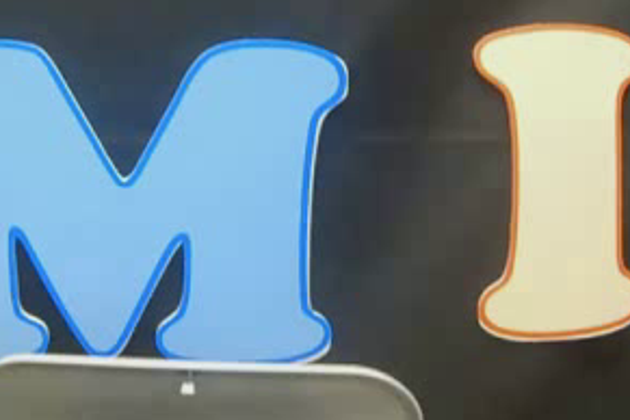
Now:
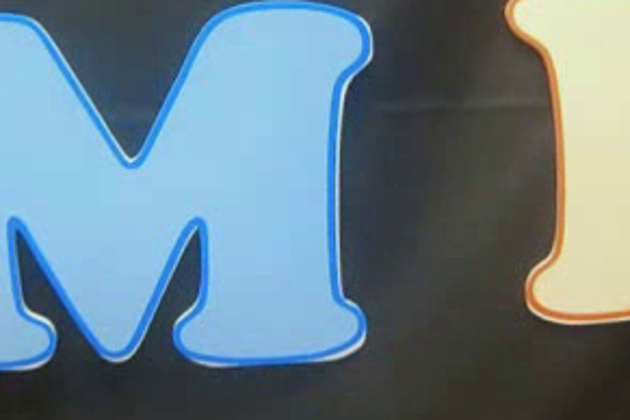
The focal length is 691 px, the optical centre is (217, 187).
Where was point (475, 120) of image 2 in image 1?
[440, 152]
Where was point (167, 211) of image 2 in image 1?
[155, 226]
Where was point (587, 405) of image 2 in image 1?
[533, 415]
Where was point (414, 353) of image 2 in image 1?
[374, 362]
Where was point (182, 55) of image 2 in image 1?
[175, 85]
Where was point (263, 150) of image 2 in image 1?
[244, 174]
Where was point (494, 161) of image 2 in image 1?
[455, 190]
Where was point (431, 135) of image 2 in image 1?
[399, 165]
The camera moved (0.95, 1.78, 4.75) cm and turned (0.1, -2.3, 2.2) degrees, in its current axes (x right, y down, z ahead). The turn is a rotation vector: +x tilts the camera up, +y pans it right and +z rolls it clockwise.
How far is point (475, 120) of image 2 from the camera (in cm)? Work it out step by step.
In image 1: (440, 152)
Lens distortion: too large to triangulate
Depth by eye ≈ 47.6 cm
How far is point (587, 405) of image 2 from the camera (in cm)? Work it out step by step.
In image 1: (533, 415)
Lens distortion: too large to triangulate
Depth by eye ≈ 48.1 cm
